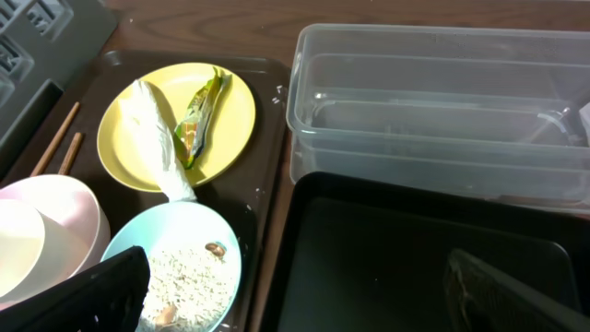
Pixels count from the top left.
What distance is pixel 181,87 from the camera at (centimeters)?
Depth: 39.2 centimeters.
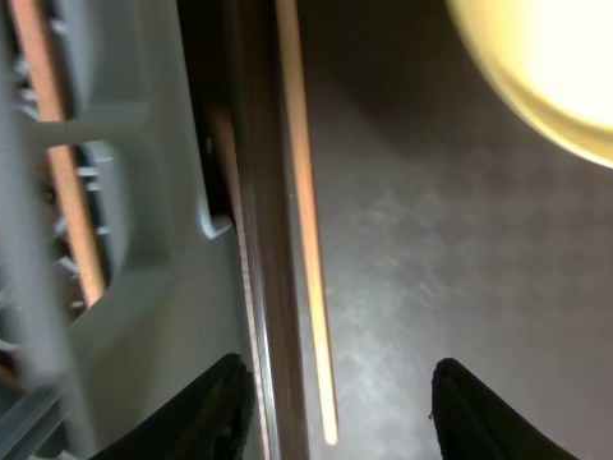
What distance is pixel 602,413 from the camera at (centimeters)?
Depth: 18.5 centimeters.
